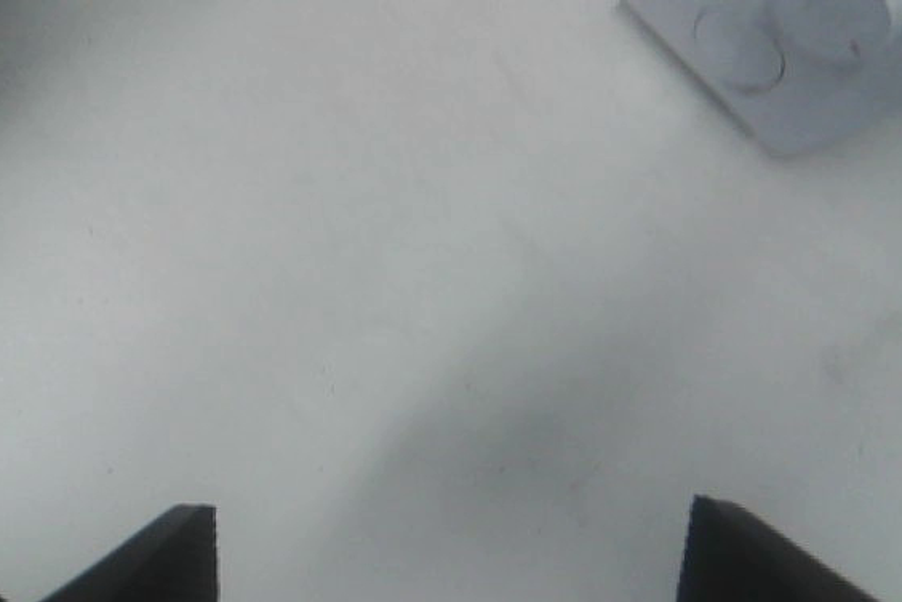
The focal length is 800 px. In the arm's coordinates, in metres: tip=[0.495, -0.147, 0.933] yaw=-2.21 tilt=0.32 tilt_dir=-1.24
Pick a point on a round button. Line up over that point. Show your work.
Round button: pixel (741, 55)
Going straight down, the gripper lands at: (348, 389)
Offset right in the image: about 0.128 m
Offset up in the image: about 0.116 m
Image right, in the arm's axes = (cos(yaw), sin(yaw)) = (cos(-2.21), sin(-2.21)) = (-0.597, -0.803)
Image up, in the arm's axes = (-sin(yaw), cos(yaw)) = (0.803, -0.597)
Move = offset right * image right + offset up * image up = 0.128 * (-0.597, -0.803) + 0.116 * (0.803, -0.597) = (0.017, -0.172) m
New position = tip + move = (0.495, -0.147) + (0.017, -0.172) = (0.512, -0.319) m
Length of the move = sqrt(0.017^2 + (-0.172)^2) = 0.173 m
Lined up before the move (within 0.02 m)? 0.173 >= 0.02, so no
